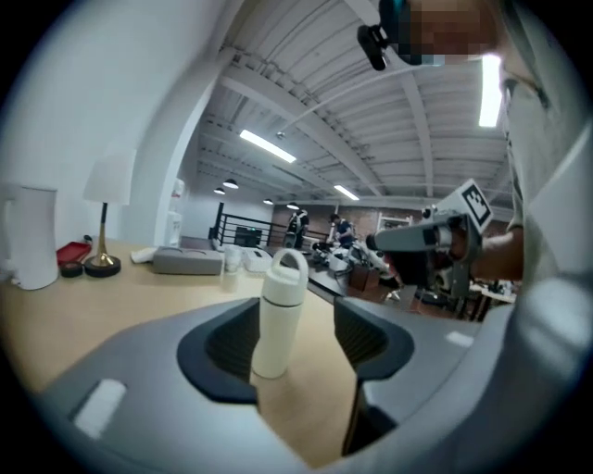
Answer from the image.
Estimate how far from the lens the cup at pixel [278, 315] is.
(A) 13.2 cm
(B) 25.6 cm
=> (A)
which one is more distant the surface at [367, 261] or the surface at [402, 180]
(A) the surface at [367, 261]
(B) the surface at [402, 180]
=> (B)
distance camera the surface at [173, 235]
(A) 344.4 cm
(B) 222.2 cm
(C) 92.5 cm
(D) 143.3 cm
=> (D)
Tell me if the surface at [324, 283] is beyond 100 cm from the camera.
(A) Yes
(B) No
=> (B)
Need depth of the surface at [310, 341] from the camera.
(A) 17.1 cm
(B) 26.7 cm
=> (B)
